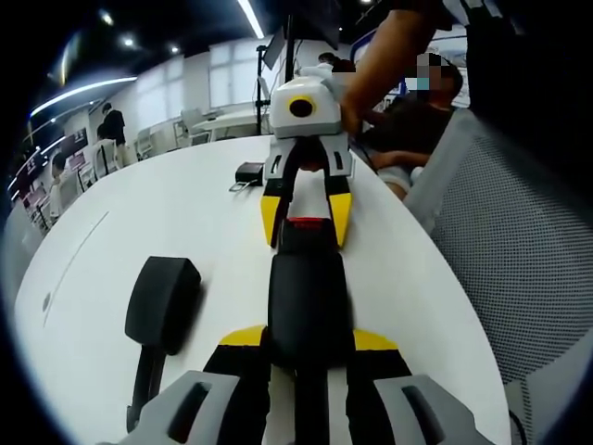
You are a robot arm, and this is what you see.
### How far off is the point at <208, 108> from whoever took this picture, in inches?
It's 120.8in away.

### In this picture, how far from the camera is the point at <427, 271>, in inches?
It's 6.4in away.

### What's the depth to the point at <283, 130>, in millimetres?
It's 196mm away.

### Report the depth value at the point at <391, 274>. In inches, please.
About 6.3in from the camera.

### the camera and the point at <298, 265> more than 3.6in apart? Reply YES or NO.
YES

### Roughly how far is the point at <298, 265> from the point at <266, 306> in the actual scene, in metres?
Close to 0.041m.

